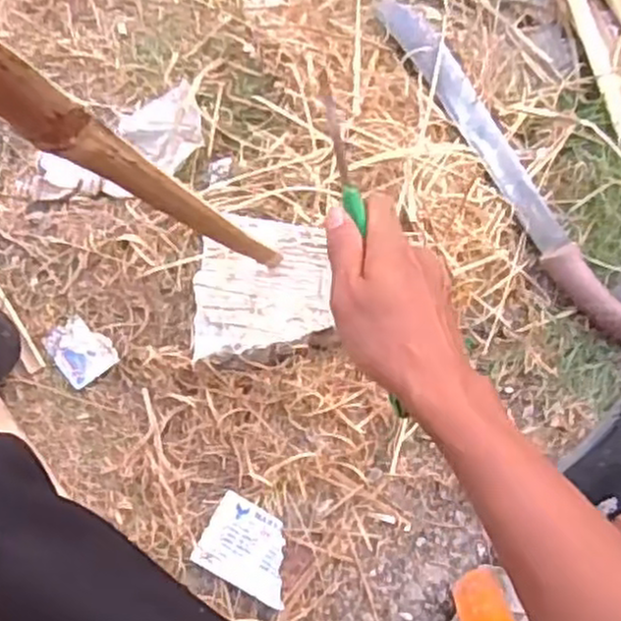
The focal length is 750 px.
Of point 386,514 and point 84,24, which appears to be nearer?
point 386,514

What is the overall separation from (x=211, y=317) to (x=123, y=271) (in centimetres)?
11.2

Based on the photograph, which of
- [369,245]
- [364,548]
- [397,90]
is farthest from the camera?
[397,90]

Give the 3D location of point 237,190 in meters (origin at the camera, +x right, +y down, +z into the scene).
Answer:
(-0.066, -0.105, 0.708)

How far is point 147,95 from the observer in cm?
75.7

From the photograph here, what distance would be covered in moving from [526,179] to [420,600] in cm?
40.3

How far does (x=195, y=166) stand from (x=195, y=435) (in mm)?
250

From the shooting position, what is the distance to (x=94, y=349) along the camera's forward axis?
0.709 m

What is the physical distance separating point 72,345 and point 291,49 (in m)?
0.341

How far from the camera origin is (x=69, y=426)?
0.696 meters

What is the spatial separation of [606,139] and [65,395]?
21.79 inches

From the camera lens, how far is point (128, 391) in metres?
0.703

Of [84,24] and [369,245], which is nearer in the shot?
[369,245]

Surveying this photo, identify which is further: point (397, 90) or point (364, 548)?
point (397, 90)

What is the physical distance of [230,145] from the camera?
0.735 m

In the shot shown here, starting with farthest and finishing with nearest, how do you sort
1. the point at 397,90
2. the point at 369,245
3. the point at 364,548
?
the point at 397,90 > the point at 364,548 > the point at 369,245

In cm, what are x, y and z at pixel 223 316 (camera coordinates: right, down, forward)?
(-7.5, 0.8, 66.1)

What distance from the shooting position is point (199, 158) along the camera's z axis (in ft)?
2.398

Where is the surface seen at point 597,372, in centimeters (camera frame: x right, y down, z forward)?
(27.3, 6.1, 70.4)

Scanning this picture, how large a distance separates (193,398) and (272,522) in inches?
5.30

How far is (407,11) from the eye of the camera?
758 mm

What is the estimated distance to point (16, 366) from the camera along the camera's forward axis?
0.704 metres

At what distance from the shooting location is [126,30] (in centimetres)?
77.8
